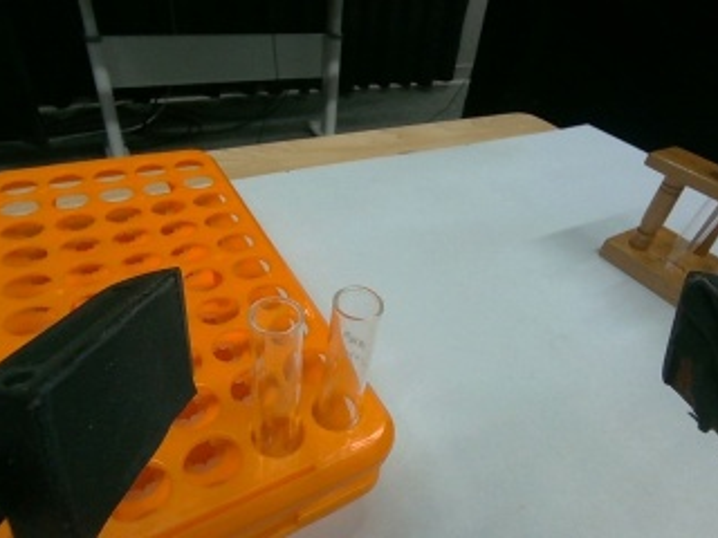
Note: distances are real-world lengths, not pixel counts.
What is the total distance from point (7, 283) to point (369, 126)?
1.96 metres

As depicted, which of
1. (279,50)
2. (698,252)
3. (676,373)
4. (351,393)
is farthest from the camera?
(279,50)

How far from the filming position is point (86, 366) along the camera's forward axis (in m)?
0.06

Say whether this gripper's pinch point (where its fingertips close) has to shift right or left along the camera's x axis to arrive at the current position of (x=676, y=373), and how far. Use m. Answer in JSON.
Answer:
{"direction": "right", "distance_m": 0.039}

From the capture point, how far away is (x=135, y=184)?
0.29m

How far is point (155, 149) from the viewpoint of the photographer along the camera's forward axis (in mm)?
1723

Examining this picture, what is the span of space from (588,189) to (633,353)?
0.706ft

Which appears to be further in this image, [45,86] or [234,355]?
[45,86]

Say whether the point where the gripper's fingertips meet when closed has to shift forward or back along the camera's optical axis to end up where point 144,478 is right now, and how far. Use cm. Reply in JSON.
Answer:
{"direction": "forward", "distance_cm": 4.2}

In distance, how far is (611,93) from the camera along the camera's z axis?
1095 mm

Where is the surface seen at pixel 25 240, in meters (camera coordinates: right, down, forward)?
(-0.156, -0.013, 0.235)

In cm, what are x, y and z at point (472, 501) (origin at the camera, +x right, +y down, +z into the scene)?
(4.9, 9.9, 20.5)

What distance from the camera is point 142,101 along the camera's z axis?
196.5 cm

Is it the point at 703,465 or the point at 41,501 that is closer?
the point at 41,501

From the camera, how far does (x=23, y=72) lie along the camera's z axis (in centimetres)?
131.7

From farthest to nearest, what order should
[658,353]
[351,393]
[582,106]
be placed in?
1. [582,106]
2. [658,353]
3. [351,393]

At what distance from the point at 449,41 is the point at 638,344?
95.93 inches

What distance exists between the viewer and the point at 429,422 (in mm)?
233

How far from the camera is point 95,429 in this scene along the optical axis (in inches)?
2.53

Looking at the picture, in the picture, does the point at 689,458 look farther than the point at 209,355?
Yes

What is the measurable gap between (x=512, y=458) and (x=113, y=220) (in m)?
0.24

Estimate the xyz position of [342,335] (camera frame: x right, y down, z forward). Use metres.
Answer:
(-0.005, 0.020, 0.148)

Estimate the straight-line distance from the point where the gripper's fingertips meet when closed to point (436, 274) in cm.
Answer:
21.6

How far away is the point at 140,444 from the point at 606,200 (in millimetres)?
454

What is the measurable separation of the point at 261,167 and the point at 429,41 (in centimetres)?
219.1

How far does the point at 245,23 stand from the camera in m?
1.84

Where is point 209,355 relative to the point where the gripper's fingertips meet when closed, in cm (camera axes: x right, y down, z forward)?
(-7.3, 2.6, 8.0)
